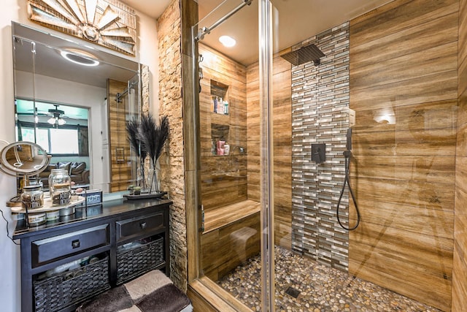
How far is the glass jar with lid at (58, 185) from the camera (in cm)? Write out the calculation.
Edge pixels: (58, 168), (61, 205)
Actual size ≈ 23.5 cm
Size in the image = √((61 − 58)² + (205 − 168)²) = 37 px
Focal length ≈ 180 px
Distance = focal length × actual size / size in the image = 180 × 23.5 / 37 = 114.3 cm
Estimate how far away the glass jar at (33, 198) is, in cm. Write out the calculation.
Edge pixels: (32, 185), (32, 209)
Actual size ≈ 13.6 cm
Size in the image = 209 − 185 = 24 px
Distance = focal length × actual size / size in the image = 180 × 13.6 / 24 = 102.0 cm
